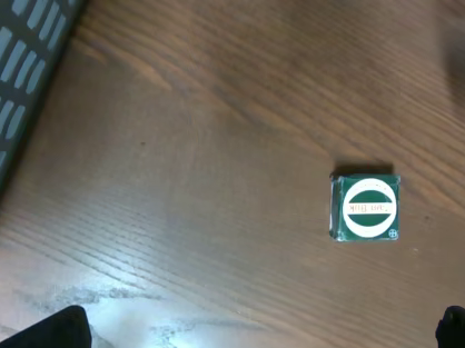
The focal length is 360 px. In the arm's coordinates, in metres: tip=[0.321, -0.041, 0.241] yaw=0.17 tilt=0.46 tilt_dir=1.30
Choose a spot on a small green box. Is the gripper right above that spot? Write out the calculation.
Small green box: at (365, 194)
Where the gripper would land: (203, 224)
Offset right in the image: about 0.150 m
Offset up in the image: about 0.031 m
Image right, in the arm's axes = (cos(yaw), sin(yaw)) = (cos(0.17), sin(0.17)) = (0.986, 0.169)
Image up, in the arm's axes = (-sin(yaw), cos(yaw)) = (-0.169, 0.986)
Move = offset right * image right + offset up * image up = 0.150 * (0.986, 0.169) + 0.031 * (-0.169, 0.986) = (0.143, 0.056) m
New position = tip + move = (0.321, -0.041) + (0.143, 0.056) = (0.464, 0.015) m
Distance to move = sqrt(0.143^2 + 0.056^2) = 0.154 m
Lined up (within 0.02 m)? 0.154 >= 0.02, so no
